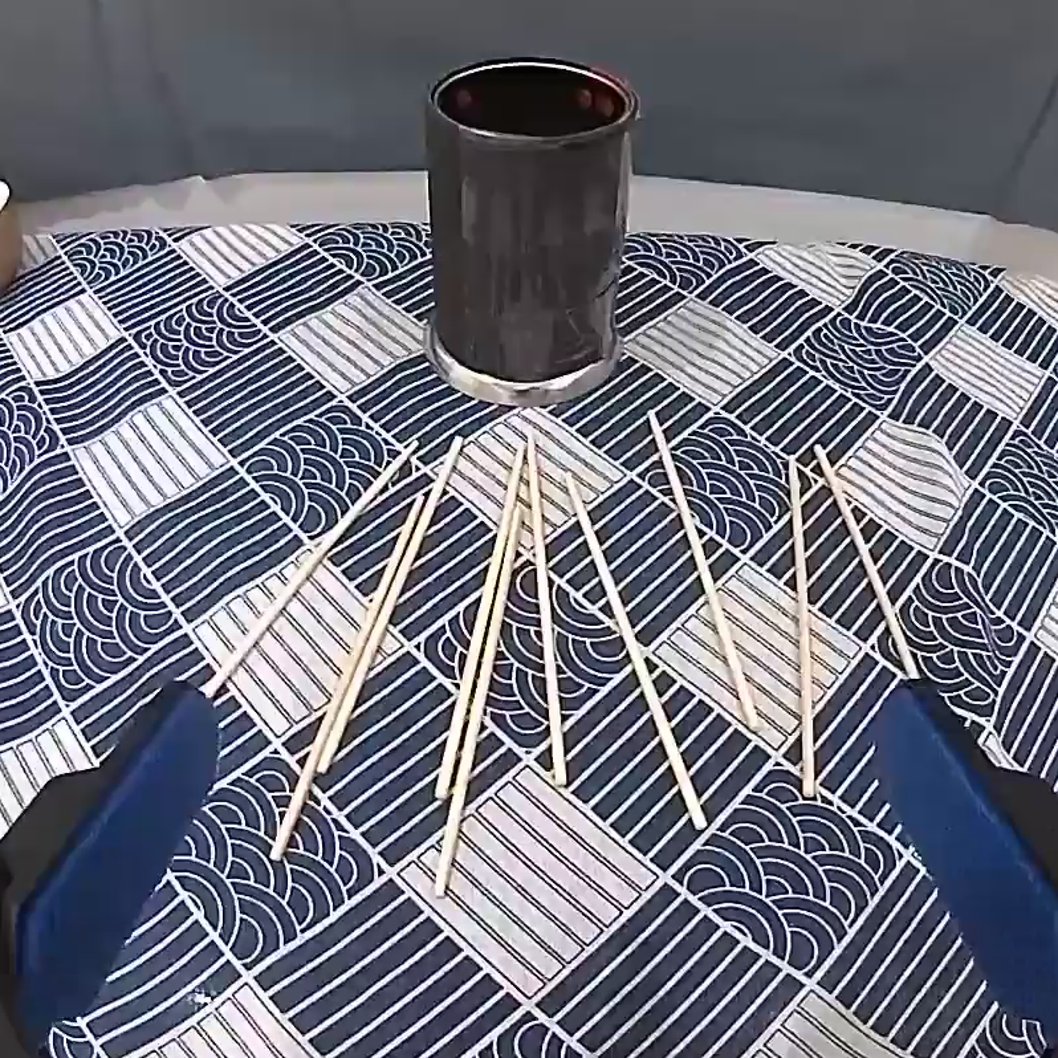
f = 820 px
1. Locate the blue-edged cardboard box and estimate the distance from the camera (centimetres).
I'd need a view that shows the blue-edged cardboard box, and this one doesn't.
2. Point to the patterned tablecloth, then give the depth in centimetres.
(573, 1002), 25 centimeters
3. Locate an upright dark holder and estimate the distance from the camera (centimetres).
(533, 234), 38 centimeters
